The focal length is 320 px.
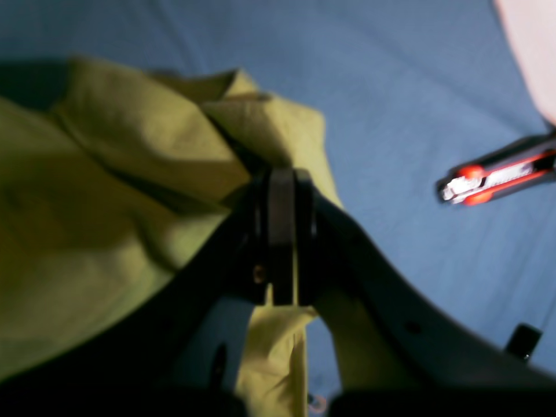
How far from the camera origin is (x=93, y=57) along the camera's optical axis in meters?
0.159

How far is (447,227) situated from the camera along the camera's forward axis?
248mm

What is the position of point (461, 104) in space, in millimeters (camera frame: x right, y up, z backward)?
(138, 78, -232)

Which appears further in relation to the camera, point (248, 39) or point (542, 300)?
point (542, 300)

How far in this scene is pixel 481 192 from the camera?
239 mm

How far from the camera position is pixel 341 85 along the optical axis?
0.660 feet

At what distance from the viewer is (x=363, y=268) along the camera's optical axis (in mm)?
71

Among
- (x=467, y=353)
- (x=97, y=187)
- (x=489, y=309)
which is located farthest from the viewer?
(x=489, y=309)

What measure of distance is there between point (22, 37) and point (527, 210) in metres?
0.370

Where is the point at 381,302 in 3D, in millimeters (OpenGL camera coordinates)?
(20, -18, -61)

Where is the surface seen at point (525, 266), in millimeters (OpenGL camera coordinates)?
(228, -54, -283)

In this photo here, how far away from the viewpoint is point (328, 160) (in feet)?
0.676

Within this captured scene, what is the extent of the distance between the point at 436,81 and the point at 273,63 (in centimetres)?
12.2

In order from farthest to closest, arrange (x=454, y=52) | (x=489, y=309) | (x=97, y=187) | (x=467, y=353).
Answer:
(x=489, y=309) > (x=454, y=52) > (x=97, y=187) > (x=467, y=353)

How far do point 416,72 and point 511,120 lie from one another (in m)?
0.102

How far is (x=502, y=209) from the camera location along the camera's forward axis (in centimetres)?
26.3

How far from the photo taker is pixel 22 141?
5.56 inches

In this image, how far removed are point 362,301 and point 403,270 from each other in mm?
197

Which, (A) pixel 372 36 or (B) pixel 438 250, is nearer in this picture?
(A) pixel 372 36

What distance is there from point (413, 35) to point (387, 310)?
216mm

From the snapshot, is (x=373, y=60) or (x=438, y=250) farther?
(x=438, y=250)

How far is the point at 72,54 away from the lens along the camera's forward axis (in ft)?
0.513

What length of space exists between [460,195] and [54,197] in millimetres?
256
